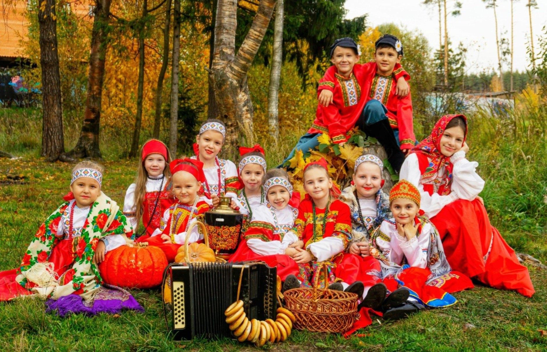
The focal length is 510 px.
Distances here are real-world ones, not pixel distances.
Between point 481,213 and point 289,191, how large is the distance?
2.01 metres

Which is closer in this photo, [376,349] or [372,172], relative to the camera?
[376,349]

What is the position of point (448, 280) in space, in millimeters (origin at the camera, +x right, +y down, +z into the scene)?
(1727, 1032, 5031)

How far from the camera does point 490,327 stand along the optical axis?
4.18 metres

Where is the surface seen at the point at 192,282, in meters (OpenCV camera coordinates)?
(-0.58, 0.76, 3.65)

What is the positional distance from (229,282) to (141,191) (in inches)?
94.7

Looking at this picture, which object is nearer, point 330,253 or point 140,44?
point 330,253

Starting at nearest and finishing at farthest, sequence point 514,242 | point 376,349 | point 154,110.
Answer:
1. point 376,349
2. point 514,242
3. point 154,110

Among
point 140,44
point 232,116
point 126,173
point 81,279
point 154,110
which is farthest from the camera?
point 154,110

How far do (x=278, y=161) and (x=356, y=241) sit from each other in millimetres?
3765

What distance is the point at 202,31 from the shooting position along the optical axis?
43.9 ft

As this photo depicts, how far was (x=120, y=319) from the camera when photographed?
13.5ft

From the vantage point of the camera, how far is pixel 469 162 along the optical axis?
17.2 ft

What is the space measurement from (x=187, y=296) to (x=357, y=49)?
12.2 ft

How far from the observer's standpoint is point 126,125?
60.0 feet

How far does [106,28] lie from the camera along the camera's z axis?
42.0ft

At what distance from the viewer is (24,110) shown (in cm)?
2088

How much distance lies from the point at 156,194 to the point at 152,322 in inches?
79.9

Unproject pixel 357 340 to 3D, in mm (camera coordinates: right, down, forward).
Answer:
(635, 1245, 3857)

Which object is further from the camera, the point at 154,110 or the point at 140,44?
the point at 154,110

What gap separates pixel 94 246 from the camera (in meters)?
4.74

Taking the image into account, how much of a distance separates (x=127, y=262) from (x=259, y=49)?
31.6 feet

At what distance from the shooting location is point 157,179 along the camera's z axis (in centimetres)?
585
